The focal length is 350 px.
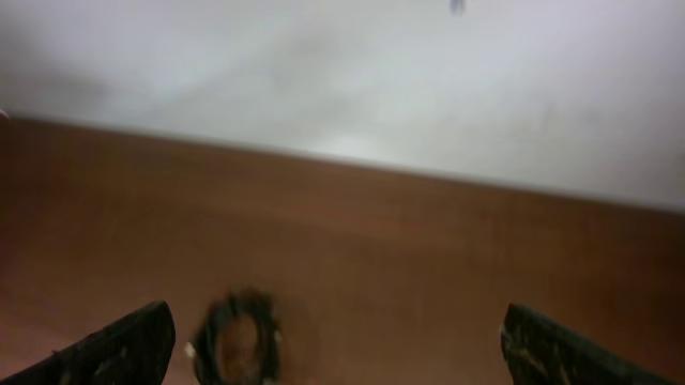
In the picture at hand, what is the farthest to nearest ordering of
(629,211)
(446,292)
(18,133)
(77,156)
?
(18,133)
(77,156)
(629,211)
(446,292)

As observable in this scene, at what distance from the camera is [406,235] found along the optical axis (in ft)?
1.96

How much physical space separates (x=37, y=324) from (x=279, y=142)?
0.51 metres

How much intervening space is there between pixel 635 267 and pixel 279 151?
64.2cm

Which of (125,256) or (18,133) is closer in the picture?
(125,256)

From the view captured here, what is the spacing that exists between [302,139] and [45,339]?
1.779 feet

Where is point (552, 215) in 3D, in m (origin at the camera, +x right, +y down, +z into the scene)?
(0.364, 0.041, 0.589)

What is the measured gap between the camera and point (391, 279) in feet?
1.84

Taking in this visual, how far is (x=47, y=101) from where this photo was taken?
0.78 meters

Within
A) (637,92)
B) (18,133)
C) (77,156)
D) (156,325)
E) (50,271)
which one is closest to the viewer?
(156,325)

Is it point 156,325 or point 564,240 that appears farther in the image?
point 564,240

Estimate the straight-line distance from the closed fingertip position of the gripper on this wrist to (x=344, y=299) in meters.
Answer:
0.47

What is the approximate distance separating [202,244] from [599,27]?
2.107 feet

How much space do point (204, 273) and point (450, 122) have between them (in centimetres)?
47.5

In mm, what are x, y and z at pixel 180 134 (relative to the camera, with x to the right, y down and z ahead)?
(-350, -126, 761)

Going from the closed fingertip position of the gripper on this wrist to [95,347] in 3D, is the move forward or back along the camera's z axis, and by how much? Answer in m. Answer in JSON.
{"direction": "back", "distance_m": 0.028}

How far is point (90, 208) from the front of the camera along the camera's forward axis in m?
0.69

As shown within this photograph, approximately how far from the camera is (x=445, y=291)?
54.1 cm

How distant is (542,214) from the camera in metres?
0.59

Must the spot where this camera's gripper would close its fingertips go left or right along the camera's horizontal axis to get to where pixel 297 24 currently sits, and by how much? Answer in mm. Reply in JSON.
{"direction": "left", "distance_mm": 55}

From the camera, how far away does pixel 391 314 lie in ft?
1.74

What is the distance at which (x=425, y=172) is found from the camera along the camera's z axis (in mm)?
657

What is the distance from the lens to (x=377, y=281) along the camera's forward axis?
1.836 ft

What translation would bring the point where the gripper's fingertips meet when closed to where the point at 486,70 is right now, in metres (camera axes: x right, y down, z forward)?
(0.187, -0.189, 0.344)

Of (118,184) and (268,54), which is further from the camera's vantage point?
(118,184)

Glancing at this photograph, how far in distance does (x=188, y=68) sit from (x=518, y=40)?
49.1cm

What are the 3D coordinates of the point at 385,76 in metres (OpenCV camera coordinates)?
(0.065, -0.162, 0.488)
